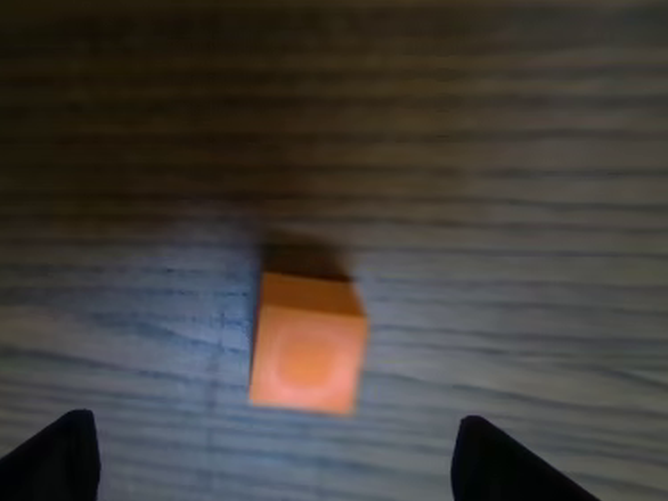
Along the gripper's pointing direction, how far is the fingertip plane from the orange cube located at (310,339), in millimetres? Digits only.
39
